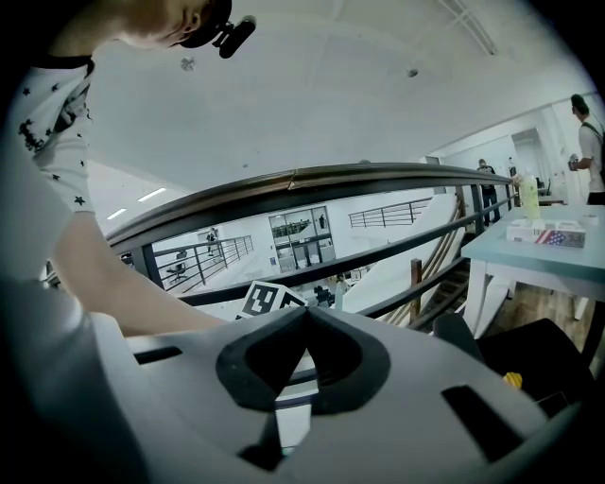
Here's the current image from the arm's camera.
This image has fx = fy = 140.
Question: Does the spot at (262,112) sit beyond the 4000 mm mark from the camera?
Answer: no

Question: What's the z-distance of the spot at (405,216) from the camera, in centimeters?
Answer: Estimated at 436.0 cm.

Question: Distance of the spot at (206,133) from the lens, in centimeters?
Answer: Roughly 233.2 cm.

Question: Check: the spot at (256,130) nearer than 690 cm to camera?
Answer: yes

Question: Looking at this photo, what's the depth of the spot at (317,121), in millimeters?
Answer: Around 2885 mm.

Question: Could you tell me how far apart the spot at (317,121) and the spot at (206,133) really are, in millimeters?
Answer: That's roughly 2564 mm.

